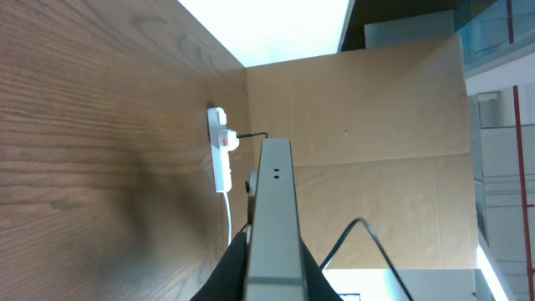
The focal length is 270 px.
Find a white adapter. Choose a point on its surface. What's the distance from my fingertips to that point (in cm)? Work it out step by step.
Where the fingertips would meet: at (267, 246), depth ≈ 9.5 cm
White adapter: at (223, 139), depth ≈ 64.0 cm
Ahead = object depth - fingertip depth = 64.0 - 9.5 = 54.5 cm
Right of the fingertips ≈ -10.7 cm
Down from the fingertips ≈ -6.1 cm
Distance = √(ahead² + right² + down²) = √(54.5² + (-10.7)² + (-6.1)²) = 55.9 cm
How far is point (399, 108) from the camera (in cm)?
97.0
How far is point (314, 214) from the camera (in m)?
1.046
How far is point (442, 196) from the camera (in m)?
0.954
